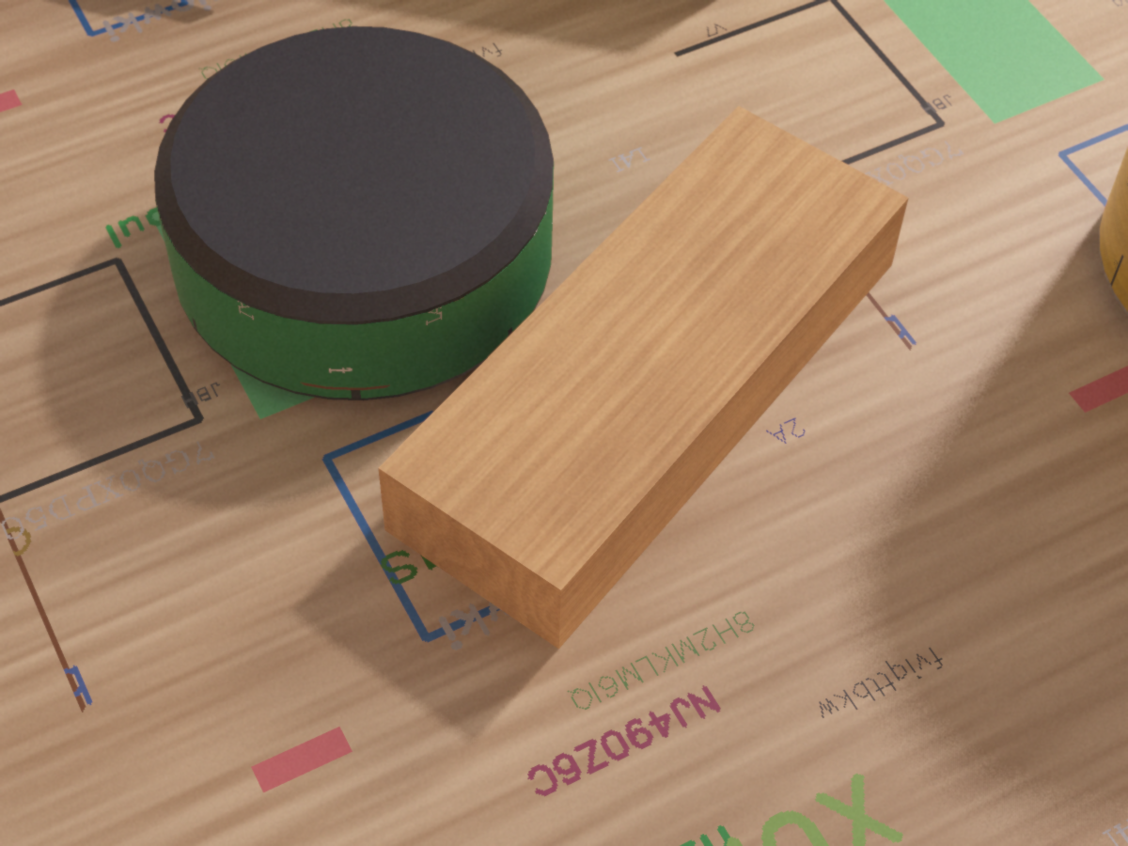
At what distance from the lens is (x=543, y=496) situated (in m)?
0.371

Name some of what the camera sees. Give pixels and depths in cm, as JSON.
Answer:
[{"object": "can", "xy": [357, 211], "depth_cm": 39.6}]

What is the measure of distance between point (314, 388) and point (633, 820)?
11.4cm

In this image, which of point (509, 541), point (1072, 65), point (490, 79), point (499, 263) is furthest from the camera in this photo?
point (1072, 65)

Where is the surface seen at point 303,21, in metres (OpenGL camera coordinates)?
(-0.065, 0.100, -0.478)

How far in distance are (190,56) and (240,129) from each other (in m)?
0.071

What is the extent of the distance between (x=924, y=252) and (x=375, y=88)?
0.130 meters

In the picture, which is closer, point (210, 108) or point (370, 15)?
point (210, 108)

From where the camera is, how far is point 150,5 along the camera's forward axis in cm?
48.1

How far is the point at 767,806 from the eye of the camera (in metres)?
0.359

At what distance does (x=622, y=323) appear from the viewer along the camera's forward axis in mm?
396

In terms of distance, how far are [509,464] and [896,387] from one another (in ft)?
0.309

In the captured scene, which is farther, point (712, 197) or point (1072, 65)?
point (1072, 65)

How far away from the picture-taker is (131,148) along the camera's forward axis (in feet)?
1.484

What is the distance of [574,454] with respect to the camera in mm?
377

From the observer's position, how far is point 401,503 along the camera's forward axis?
37.8 cm

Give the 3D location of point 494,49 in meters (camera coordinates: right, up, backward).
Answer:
(-0.017, 0.092, -0.474)

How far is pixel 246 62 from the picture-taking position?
420mm
